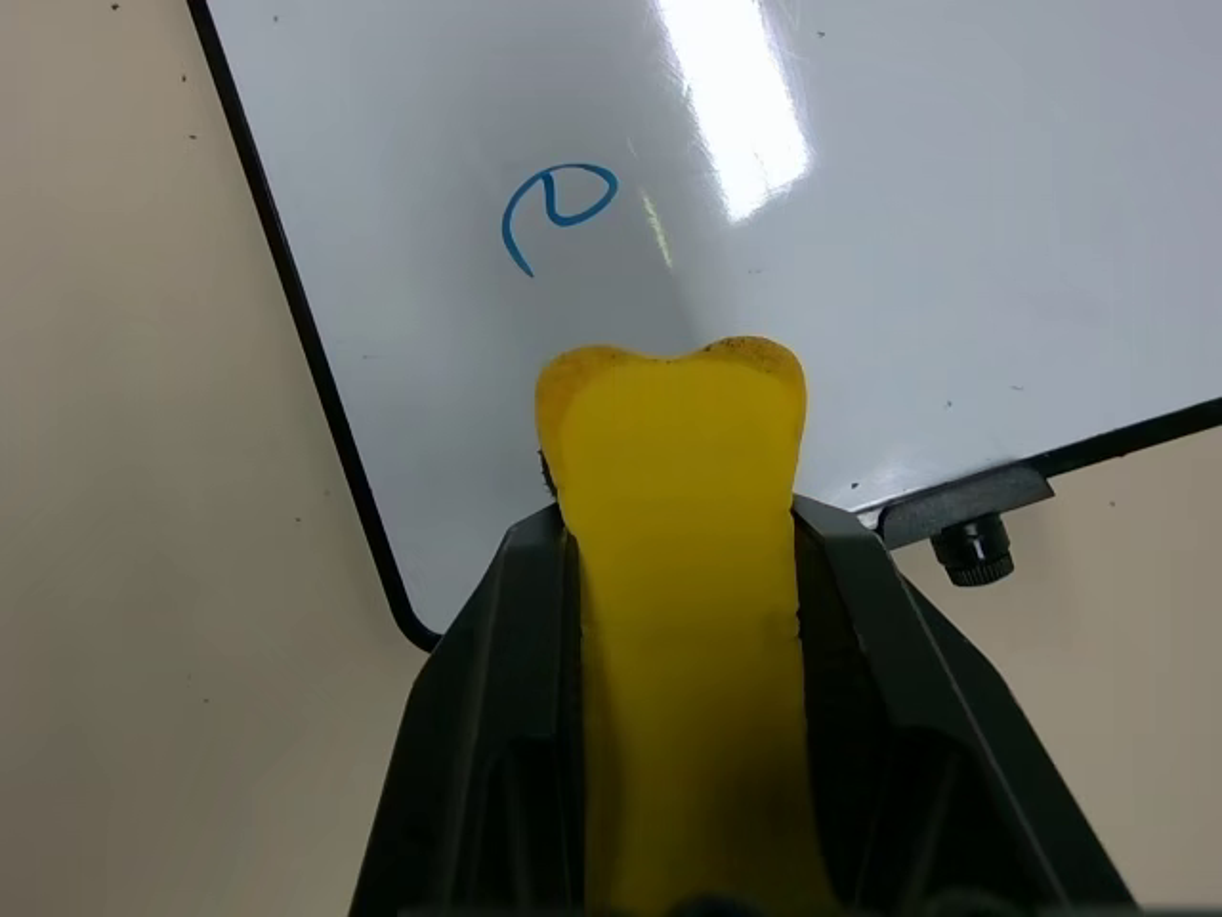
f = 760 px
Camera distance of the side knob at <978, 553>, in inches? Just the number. 6.1
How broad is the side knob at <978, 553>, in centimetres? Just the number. 1.4
